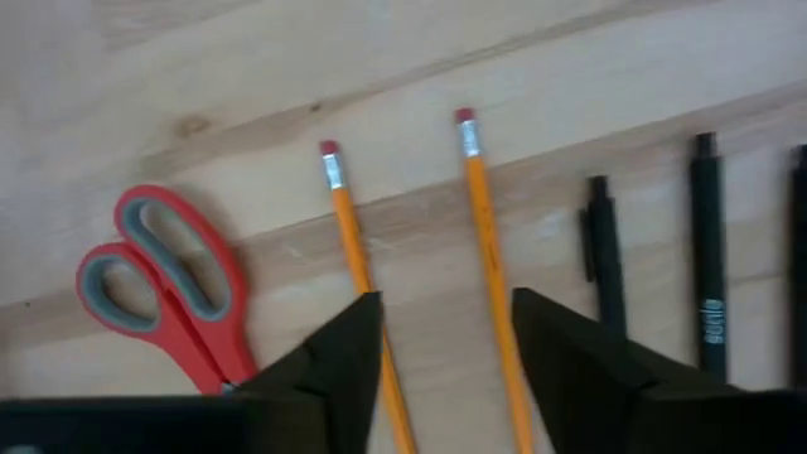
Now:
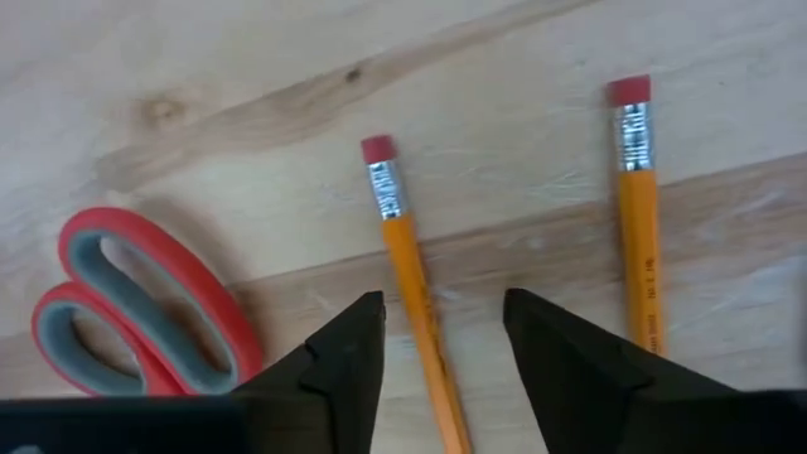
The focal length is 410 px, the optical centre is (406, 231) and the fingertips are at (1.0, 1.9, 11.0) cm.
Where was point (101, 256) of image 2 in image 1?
[139, 222]
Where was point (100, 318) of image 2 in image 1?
[132, 266]
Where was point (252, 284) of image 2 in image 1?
[245, 240]
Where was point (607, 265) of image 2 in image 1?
[465, 217]
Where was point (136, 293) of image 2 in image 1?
[162, 248]
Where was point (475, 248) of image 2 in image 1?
[388, 209]
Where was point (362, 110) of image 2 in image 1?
[320, 126]
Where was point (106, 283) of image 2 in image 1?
[145, 241]
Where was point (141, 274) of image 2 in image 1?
[168, 232]
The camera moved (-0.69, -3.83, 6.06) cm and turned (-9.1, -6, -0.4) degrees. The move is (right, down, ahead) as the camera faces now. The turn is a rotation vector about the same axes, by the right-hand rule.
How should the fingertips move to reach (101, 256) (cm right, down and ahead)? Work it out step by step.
Same point in image 1: (139, 222)
Lens distortion: small
Corrected for the turn = (139, 222) rotated by (9.1, 6, 0.4) degrees = (193, 157)
Parallax in y = 157 - 256 = -99 px
Pixels from centre = 157 - 231 = -74 px
Depth = (focal length * move down - pixels from centre * move ahead) / parallax = (410 * (-3.83) - (-74) * 6.06) / (-99) = (-1570.3 - (-448.44)) / (-99) = -1121.86 / (-99) = 11.3 cm
Right of the camera = (x - centre x) * depth / focal length = (101 - 406) * 11.3 / 410 = -8.4 cm
Down from the camera = (y - centre y) * depth / focal length = (256 - 231) * 11.3 / 410 = 0.7 cm
From the fingertips = (right, down, depth) - fingertips = (-8.4, 0.7, 11.3) - (1.0, 1.9, 11.0) = (-9.4, -1.2, 0.3) cm
Is that point where the fingertips would close? no
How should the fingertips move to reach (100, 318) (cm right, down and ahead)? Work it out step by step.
Same point in image 1: (132, 266)
Lens distortion: small
Corrected for the turn = (132, 266) rotated by (9.1, 6, 0.4) degrees = (190, 199)
Parallax in y = 199 - 318 = -119 px
Pixels from centre = 199 - 231 = -32 px
Depth = (focal length * move down - pixels from centre * move ahead) / parallax = (410 * (-3.83) - (-32) * 6.06) / (-119) = (-1570.3 - (-193.92)) / (-119) = -1376.38 / (-119) = 11.6 cm
Right of the camera = (x - centre x) * depth / focal length = (100 - 406) * 11.6 / 410 = -8.7 cm
Down from the camera = (y - centre y) * depth / focal length = (318 - 231) * 11.6 / 410 = 2.5 cm
From the fingertips = (right, down, depth) - fingertips = (-8.7, 2.5, 11.6) - (1.0, 1.9, 11.0) = (-9.7, 0.6, 0.6) cm
Is that point where the fingertips would close? no
